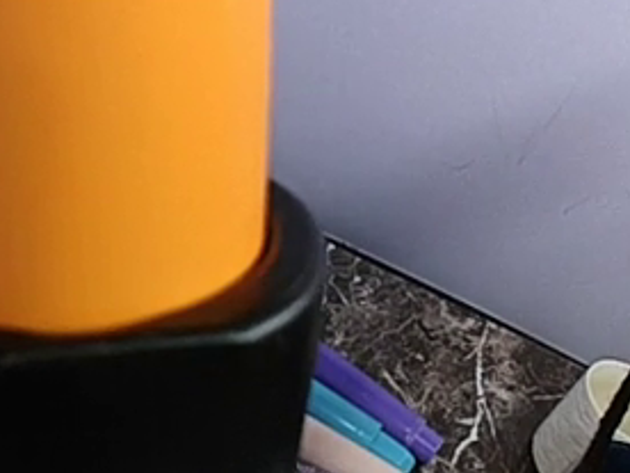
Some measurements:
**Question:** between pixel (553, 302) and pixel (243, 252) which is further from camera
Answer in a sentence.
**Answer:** I think pixel (553, 302).

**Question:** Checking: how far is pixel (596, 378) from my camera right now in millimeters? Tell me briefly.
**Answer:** Approximately 606 millimeters.

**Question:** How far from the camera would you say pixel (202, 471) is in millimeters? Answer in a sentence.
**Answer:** It's 62 millimeters away.

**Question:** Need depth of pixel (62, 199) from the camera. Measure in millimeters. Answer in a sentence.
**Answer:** The depth is 51 millimeters.

